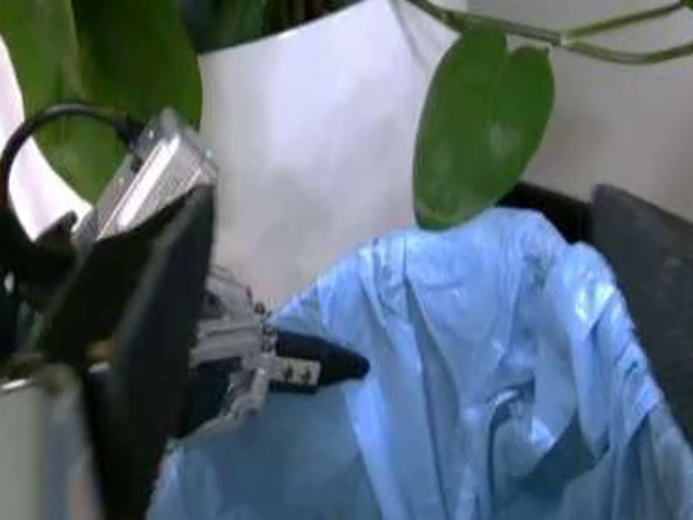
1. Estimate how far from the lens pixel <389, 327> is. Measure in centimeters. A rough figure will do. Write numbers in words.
Thirty-two centimetres
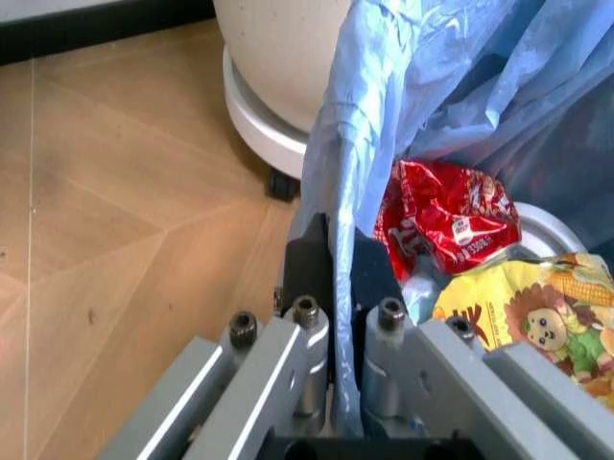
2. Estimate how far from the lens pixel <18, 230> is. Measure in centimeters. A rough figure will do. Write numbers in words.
Forty-eight centimetres
